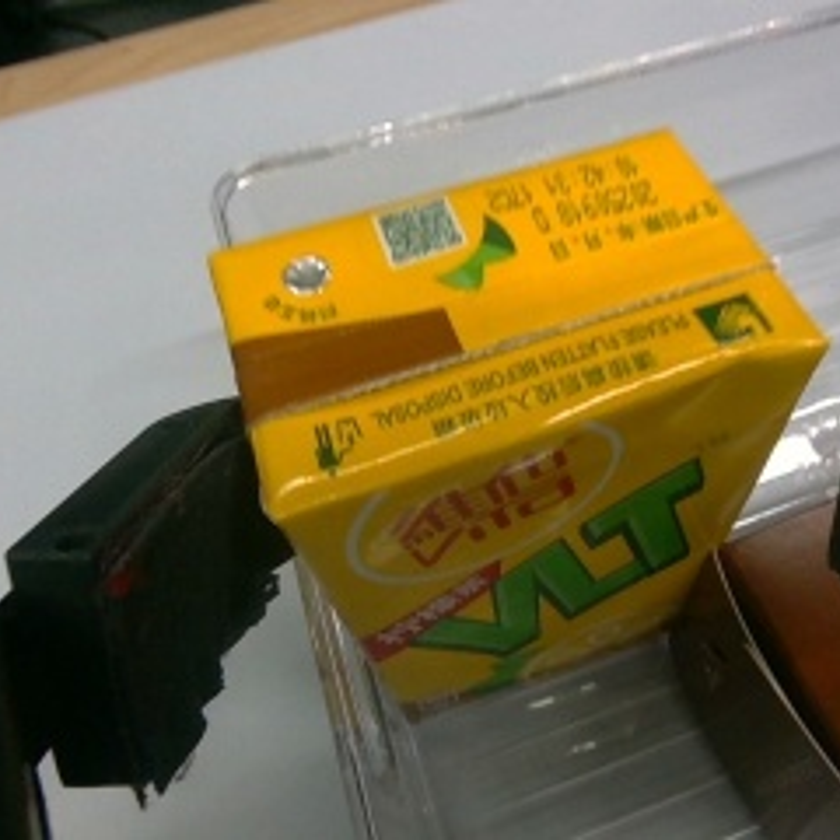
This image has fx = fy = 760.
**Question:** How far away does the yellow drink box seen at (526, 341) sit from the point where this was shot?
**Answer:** Close to 8.4 centimeters.

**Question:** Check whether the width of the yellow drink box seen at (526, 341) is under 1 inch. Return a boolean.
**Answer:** false

